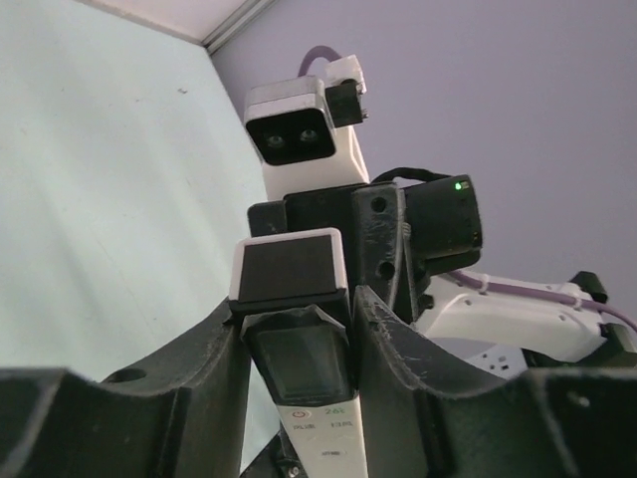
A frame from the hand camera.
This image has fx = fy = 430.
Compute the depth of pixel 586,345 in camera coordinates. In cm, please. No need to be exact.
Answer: ~39 cm
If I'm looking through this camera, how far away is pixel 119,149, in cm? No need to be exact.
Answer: ~58 cm
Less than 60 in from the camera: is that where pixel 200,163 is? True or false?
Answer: true
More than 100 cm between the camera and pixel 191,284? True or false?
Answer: false
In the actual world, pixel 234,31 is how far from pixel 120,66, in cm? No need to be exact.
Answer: ~35 cm
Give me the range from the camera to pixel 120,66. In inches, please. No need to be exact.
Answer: ~26 in
